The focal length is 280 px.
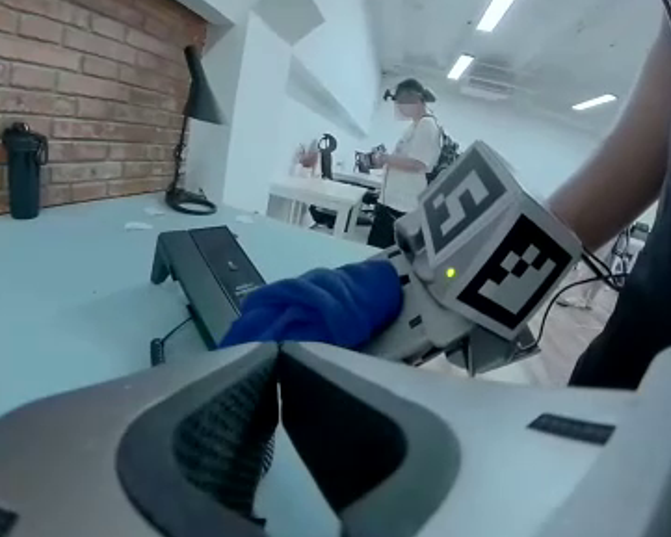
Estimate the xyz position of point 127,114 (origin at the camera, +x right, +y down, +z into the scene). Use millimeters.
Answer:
(-598, -428, 585)

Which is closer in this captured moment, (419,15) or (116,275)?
(116,275)

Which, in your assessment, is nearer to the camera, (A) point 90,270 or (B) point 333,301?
(B) point 333,301

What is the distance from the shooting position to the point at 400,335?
0.177 metres

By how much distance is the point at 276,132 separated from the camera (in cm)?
116.0

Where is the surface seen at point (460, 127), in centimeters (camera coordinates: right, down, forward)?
(235.7, -242.2, 459.4)

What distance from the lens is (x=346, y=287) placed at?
20.0 centimetres

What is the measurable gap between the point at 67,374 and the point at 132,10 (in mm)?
889

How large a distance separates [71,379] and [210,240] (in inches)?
9.91

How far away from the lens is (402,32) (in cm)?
328.3

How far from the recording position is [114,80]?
493 millimetres

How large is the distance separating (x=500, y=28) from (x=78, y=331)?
4.844 metres

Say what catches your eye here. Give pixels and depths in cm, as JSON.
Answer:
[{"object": "cloth", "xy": [315, 300], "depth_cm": 18.7}]

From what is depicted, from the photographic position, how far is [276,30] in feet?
2.801

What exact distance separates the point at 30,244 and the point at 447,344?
63.0 cm

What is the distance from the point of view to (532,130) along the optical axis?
4.355 meters

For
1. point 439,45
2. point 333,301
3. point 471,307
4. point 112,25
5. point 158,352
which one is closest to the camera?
point 471,307

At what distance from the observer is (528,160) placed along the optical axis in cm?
453.7
